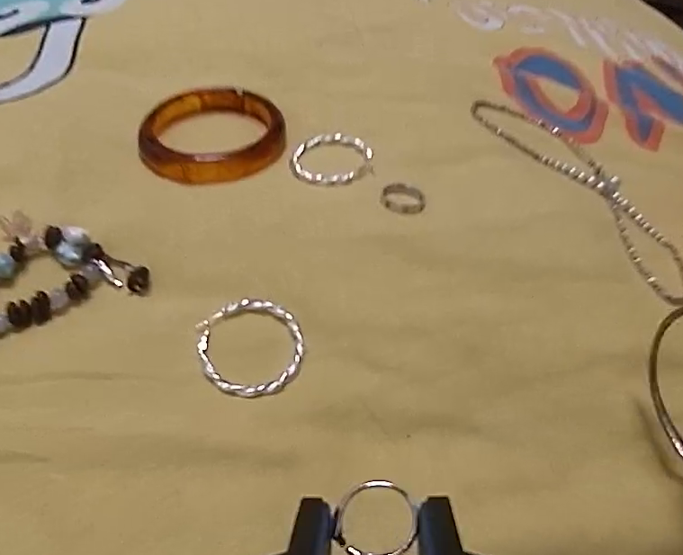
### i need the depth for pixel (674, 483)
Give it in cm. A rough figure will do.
~17 cm

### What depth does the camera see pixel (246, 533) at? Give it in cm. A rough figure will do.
~16 cm

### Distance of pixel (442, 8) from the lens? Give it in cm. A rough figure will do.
~44 cm

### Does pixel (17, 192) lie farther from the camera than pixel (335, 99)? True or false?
false

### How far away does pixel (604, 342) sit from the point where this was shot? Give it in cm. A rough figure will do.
~21 cm

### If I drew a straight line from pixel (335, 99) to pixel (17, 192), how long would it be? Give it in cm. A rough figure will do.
~18 cm

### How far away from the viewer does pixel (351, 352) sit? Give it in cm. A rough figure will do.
~20 cm

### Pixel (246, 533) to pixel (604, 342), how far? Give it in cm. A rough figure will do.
~16 cm

